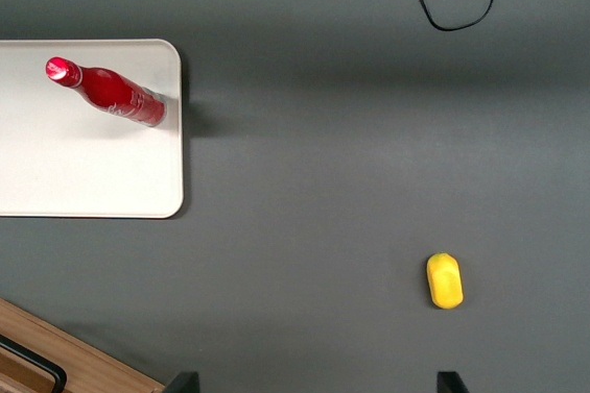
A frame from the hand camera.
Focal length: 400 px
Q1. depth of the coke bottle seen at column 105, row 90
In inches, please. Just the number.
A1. 18.9

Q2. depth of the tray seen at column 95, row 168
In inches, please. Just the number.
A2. 24.5

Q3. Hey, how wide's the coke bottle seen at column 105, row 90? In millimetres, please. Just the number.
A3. 50

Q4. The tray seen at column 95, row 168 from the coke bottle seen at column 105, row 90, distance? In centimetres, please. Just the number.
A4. 18.5

